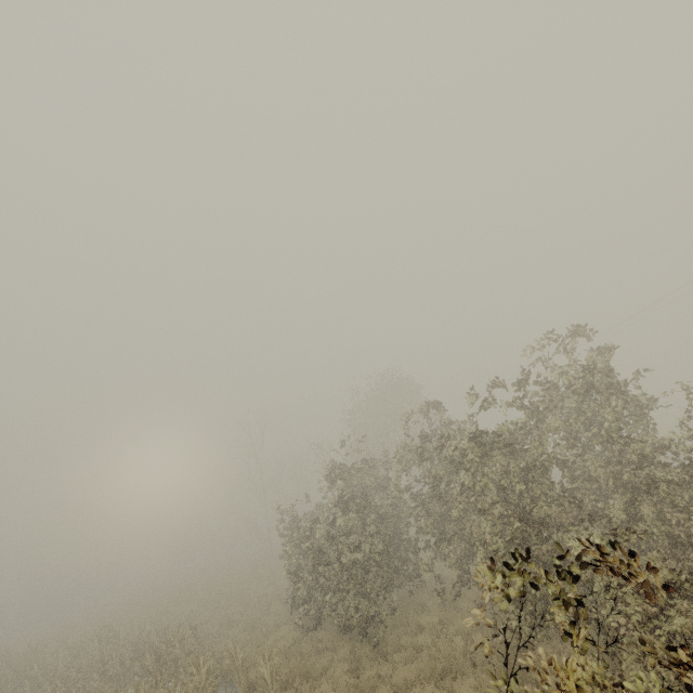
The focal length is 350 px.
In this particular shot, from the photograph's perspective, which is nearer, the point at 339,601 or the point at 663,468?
the point at 663,468

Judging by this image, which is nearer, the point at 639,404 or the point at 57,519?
the point at 639,404

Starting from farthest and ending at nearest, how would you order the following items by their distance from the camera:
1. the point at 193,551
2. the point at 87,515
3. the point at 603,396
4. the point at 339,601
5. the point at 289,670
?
the point at 87,515
the point at 193,551
the point at 339,601
the point at 289,670
the point at 603,396

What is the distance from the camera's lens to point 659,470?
297 inches

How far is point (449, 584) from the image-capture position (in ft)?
46.8

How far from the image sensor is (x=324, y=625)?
13.8 metres

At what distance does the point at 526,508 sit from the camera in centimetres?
827

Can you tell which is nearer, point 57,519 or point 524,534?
point 524,534

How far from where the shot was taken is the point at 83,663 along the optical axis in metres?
15.8

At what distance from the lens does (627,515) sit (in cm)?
795

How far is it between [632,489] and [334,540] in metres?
9.67

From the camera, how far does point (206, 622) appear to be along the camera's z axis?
67.6 ft

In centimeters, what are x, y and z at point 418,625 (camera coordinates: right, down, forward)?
(242, 935, 1162)

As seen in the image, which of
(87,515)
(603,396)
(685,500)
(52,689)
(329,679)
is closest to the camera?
(685,500)

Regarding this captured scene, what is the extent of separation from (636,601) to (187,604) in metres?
32.0

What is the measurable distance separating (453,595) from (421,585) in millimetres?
1137

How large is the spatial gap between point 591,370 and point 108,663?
21.3m

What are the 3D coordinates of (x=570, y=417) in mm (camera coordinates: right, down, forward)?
(6569, 2084, 10180)
